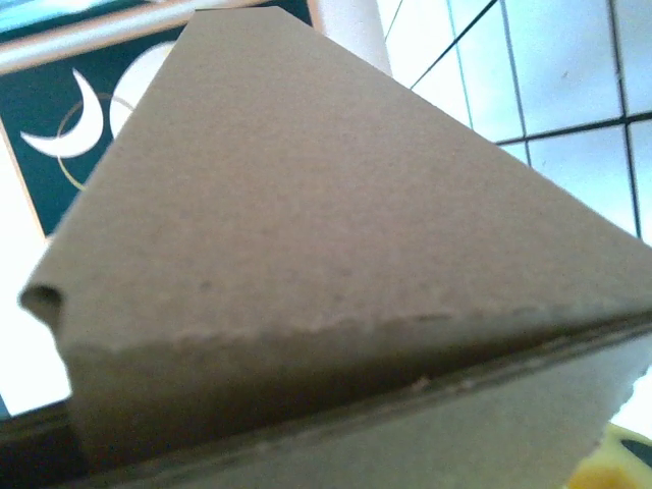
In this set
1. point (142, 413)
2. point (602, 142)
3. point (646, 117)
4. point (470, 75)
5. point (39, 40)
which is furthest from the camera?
point (39, 40)

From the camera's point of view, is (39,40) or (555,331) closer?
(555,331)

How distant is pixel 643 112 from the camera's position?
181 millimetres

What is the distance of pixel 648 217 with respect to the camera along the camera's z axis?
0.191 metres

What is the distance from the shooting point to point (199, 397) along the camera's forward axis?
4.8cm

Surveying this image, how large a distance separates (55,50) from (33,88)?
7.8 cm

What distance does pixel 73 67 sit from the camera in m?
0.703

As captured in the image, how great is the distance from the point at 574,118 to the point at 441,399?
23.9 centimetres

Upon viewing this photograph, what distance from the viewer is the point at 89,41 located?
69.3 centimetres

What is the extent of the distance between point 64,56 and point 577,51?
2.611ft

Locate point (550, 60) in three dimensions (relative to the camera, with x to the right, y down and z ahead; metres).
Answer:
(0.134, -0.112, 0.237)

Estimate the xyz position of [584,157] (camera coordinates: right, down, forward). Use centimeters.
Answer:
(14.8, -5.2, 22.9)

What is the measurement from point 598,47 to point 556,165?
7.7 cm

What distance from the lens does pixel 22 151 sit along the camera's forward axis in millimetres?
716

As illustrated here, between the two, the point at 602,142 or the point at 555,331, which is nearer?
the point at 555,331

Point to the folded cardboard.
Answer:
[307,204]

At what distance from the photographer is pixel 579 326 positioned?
0.055m

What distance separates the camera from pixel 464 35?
1.149 feet
